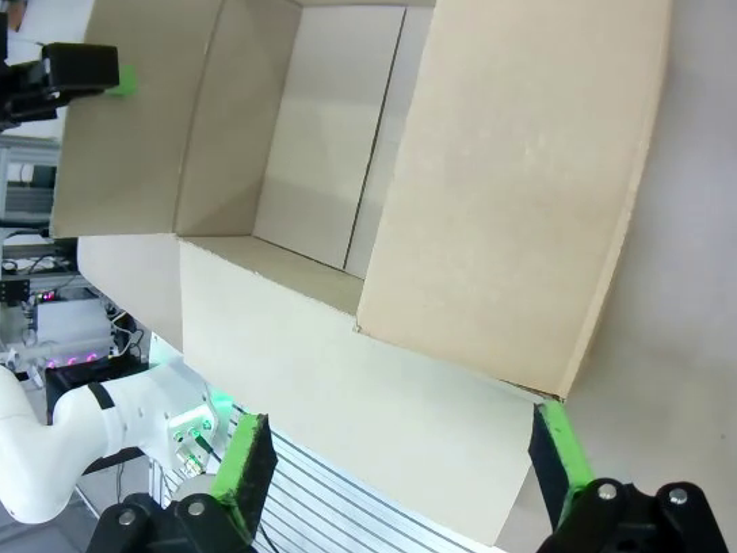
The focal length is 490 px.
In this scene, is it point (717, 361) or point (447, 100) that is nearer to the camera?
point (447, 100)

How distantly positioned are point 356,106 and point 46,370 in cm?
201.0

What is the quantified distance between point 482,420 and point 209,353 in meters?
0.267

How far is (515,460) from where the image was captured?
27.8 cm

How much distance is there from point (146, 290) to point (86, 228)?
0.306m

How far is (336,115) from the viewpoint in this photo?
0.435m

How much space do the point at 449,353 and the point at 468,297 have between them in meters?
0.032

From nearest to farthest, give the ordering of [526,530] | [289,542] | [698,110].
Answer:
1. [698,110]
2. [526,530]
3. [289,542]

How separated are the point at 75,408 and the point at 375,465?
48.7 cm

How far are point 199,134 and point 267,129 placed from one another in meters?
0.085

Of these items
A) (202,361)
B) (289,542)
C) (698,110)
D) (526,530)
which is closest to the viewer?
(698,110)

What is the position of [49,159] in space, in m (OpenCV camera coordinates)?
(-1.248, -0.458, 1.605)

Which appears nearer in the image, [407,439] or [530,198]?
[530,198]

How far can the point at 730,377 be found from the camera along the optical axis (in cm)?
27.5

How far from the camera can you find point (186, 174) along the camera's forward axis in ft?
1.342

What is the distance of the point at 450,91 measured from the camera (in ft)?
0.762

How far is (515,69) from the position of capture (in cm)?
22.1

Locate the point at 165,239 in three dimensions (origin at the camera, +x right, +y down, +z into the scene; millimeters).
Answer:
(-260, -48, 593)

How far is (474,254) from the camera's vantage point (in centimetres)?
24.5

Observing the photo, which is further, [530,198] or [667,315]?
[667,315]

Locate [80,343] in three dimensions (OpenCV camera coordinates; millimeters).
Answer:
(-1360, 312, 2034)

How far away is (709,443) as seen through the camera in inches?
11.17

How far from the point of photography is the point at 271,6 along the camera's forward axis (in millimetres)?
414
